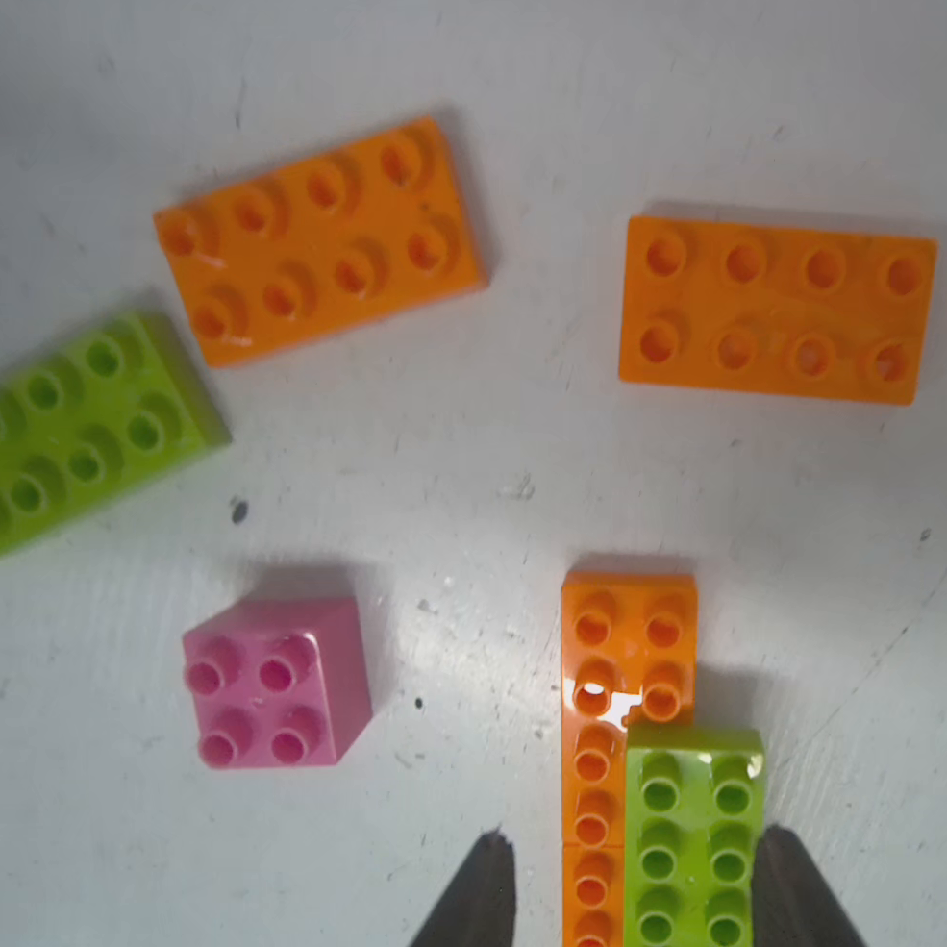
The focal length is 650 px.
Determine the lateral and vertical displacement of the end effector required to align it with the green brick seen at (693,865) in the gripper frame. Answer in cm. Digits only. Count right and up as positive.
2.4, -5.1
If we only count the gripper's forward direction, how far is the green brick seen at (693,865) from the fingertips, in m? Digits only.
0.033
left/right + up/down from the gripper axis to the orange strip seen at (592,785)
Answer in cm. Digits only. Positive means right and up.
0.1, -3.9
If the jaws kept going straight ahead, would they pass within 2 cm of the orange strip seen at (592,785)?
No.
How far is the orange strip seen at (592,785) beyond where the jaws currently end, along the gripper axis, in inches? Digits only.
1.7
